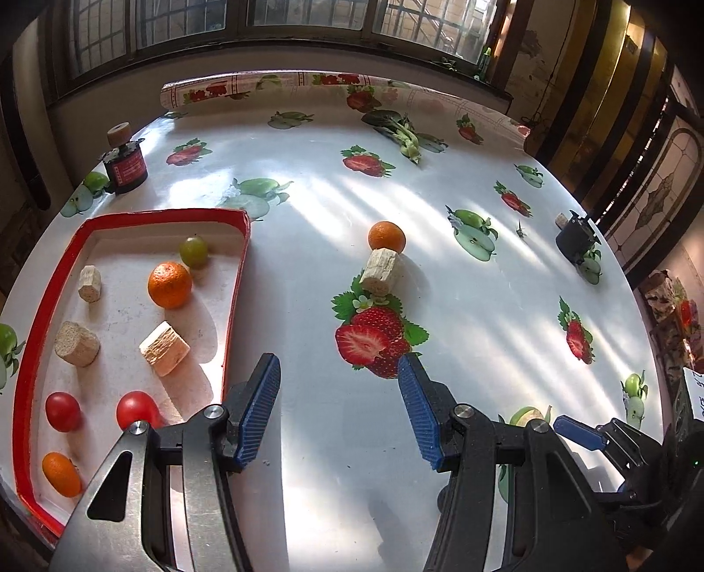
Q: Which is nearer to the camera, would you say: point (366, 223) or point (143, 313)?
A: point (143, 313)
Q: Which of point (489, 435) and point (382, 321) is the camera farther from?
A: point (382, 321)
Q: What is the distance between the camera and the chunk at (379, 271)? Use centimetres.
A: ~21.1 cm
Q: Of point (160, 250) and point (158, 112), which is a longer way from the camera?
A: point (158, 112)
